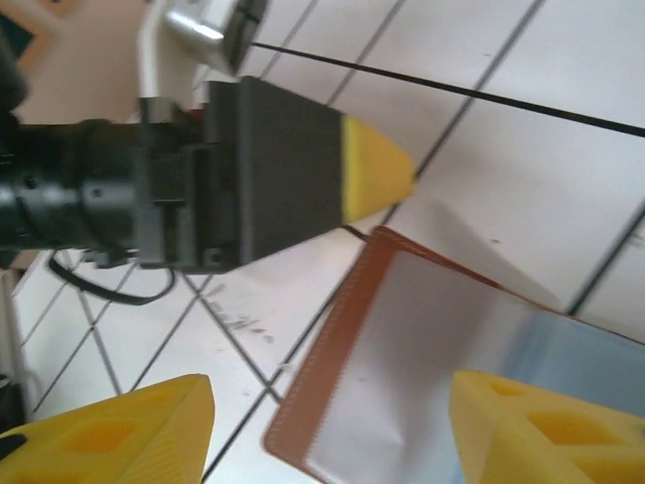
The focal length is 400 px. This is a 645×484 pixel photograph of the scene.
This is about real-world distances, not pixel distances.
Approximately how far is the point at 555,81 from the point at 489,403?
7.27 inches

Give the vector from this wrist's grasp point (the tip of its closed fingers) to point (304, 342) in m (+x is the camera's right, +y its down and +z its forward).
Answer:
(-0.012, 0.019, 0.130)

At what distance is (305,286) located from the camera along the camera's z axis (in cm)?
23.6

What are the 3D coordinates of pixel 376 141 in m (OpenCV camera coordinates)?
(0.018, -0.035, 0.133)

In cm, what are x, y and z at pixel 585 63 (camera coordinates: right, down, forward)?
(12.6, -8.8, 18.9)

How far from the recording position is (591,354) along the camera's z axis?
0.139 metres

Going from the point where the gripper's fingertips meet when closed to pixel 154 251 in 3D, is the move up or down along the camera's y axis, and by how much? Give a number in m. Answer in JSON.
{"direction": "up", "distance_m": 0.033}

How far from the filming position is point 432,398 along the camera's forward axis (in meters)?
0.160

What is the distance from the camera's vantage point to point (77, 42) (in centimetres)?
46.7

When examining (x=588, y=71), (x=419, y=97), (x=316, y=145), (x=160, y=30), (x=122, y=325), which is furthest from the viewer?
(x=122, y=325)

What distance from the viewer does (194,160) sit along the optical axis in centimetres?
12.8

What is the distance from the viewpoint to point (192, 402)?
0.082 m

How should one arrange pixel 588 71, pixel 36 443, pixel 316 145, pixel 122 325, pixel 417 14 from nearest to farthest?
pixel 36 443
pixel 316 145
pixel 588 71
pixel 417 14
pixel 122 325

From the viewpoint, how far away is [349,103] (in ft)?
0.896

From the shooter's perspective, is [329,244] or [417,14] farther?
[417,14]

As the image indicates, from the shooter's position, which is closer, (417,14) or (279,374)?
(279,374)

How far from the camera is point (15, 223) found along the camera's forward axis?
15.3 cm

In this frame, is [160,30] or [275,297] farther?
[275,297]

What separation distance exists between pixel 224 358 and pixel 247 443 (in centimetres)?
5.5

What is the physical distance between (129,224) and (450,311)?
13.4 centimetres

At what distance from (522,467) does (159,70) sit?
0.561ft

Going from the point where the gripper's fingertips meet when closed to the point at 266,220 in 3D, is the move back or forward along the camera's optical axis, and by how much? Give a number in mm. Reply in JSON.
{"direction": "forward", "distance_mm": 33}

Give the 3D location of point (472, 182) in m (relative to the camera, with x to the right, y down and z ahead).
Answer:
(0.076, -0.032, 0.200)

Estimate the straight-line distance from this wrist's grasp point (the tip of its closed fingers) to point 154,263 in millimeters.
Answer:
76

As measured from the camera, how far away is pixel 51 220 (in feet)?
0.505

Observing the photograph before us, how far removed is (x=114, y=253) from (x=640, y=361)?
0.655 feet

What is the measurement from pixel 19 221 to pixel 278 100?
0.372 ft
